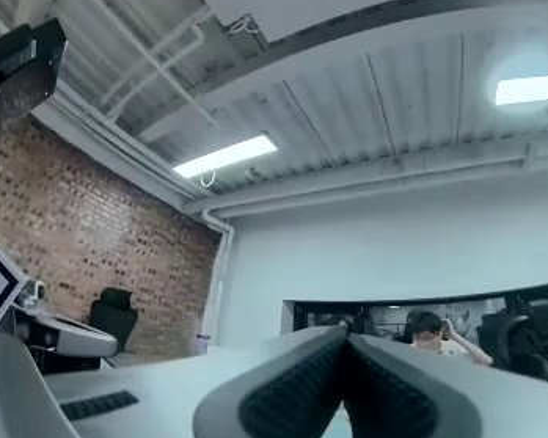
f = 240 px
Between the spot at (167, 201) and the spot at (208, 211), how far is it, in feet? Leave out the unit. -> 1.7
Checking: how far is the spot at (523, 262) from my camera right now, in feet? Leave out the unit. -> 4.6
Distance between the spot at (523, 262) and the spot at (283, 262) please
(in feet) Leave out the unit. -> 8.7
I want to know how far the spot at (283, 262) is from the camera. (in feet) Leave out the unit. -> 9.7
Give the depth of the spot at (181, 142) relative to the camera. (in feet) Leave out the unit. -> 8.8
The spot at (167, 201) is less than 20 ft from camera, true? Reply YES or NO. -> YES
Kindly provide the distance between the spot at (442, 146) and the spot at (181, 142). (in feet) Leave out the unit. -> 9.5
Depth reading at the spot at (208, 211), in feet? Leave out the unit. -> 10.0
